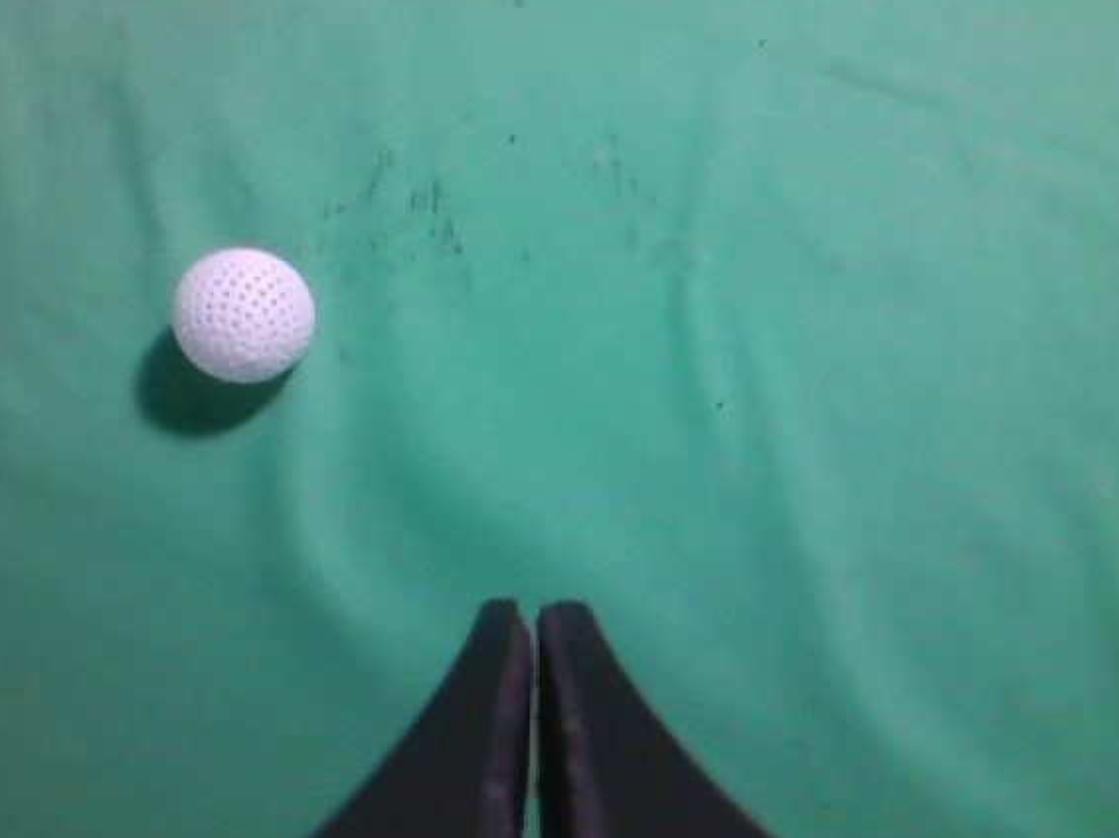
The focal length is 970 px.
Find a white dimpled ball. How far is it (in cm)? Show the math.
Position in the image: (242, 305)
Edge pixels: (174, 315), (315, 315)
Apparent size = 315 - 174 = 141 px
True size ≈ 4.0 cm
Depth = focal length * true size / apparent size = 970 * 4.0 / 141 = 27.5 cm
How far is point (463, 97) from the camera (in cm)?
33.7
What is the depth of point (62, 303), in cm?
31.7
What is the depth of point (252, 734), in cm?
28.3
